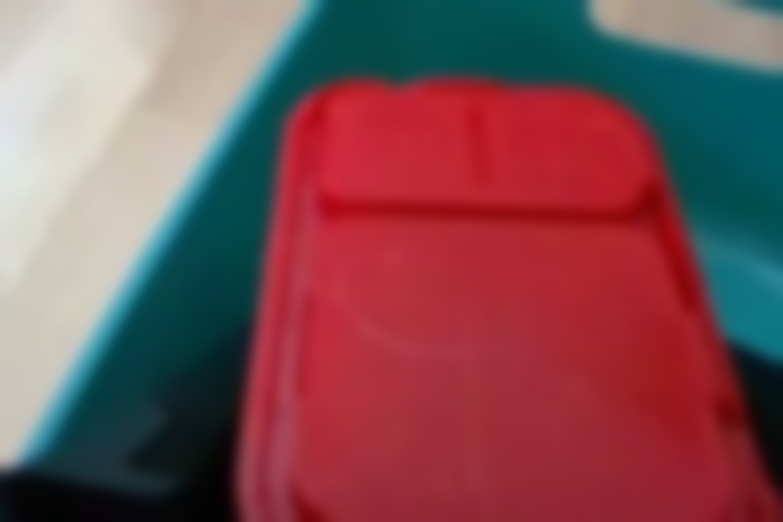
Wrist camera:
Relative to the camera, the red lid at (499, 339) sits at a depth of 7.3 centimetres.
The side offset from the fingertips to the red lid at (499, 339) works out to 0.2 centimetres right.
